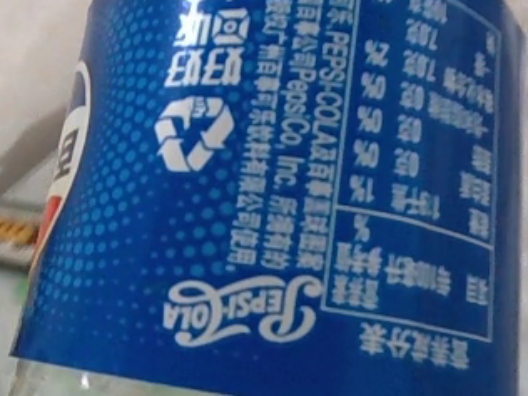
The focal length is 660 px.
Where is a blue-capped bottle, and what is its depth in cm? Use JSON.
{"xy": [276, 274], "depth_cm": 5.8}
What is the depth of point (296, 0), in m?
0.06
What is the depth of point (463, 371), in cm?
6.2
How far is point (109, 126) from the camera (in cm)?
6.8
